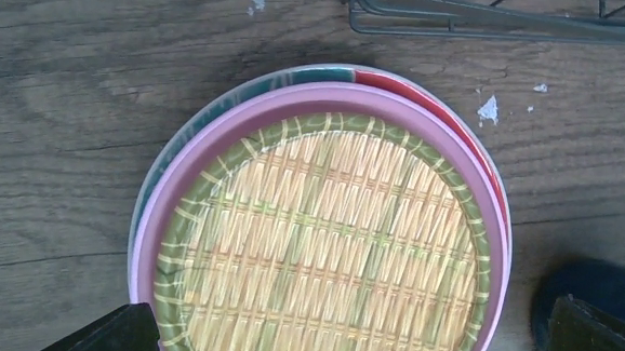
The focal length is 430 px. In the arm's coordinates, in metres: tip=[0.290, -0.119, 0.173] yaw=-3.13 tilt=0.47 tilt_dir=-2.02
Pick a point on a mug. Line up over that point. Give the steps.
Mug: at (622, 293)
Where the gripper would land: (297, 233)
Gap right in the image ~ 0.184 m
Gap up in the image ~ -0.041 m
Image right, in the arm's axes = (cos(yaw), sin(yaw)) = (cos(-3.13), sin(-3.13)) = (-1.000, -0.012)
Image up, in the arm's axes = (-sin(yaw), cos(yaw)) = (0.012, -1.000)
Move = gap right * image right + gap up * image up = 0.184 * (-1.000, -0.012) + (-0.041) * (0.012, -1.000) = (-0.184, 0.039) m
Target = tip + move = (0.290, -0.119) + (-0.184, 0.039) = (0.106, -0.080) m
Distance to move = sqrt((-0.184)**2 + 0.039**2) = 0.188 m
Lined up already (within 0.02 m)? 0.188 >= 0.02, so no
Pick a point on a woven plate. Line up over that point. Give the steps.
Woven plate: at (324, 277)
Where the gripper would land: (297, 233)
Gap right in the image ~ 0.015 m
Gap up in the image ~ -0.025 m
Image right, in the arm's axes = (cos(yaw), sin(yaw)) = (cos(-3.13), sin(-3.13)) = (-1.000, -0.012)
Image up, in the arm's axes = (-sin(yaw), cos(yaw)) = (0.012, -1.000)
Move = gap right * image right + gap up * image up = 0.015 * (-1.000, -0.012) + (-0.025) * (0.012, -1.000) = (-0.015, 0.025) m
Target = tip + move = (0.290, -0.119) + (-0.015, 0.025) = (0.275, -0.094) m
Distance to move = sqrt((-0.015)**2 + 0.025**2) = 0.029 m
Lined up already (within 0.02 m)? 0.029 >= 0.02, so no
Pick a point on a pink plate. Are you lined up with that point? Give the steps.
Pink plate: at (492, 233)
Where the gripper would land: (297, 233)
Gap right in the image ~ 0.110 m
Gap up in the image ~ -0.005 m
Image right, in the arm's axes = (cos(yaw), sin(yaw)) = (cos(-3.13), sin(-3.13)) = (-1.000, -0.012)
Image up, in the arm's axes = (-sin(yaw), cos(yaw)) = (0.012, -1.000)
Move = gap right * image right + gap up * image up = 0.110 * (-1.000, -0.012) + (-0.005) * (0.012, -1.000) = (-0.110, 0.004) m
Target = tip + move = (0.290, -0.119) + (-0.110, 0.004) = (0.180, -0.115) m
Distance to move = sqrt((-0.110)**2 + 0.004**2) = 0.110 m
Lined up (within 0.02 m)? 0.110 >= 0.02, so no
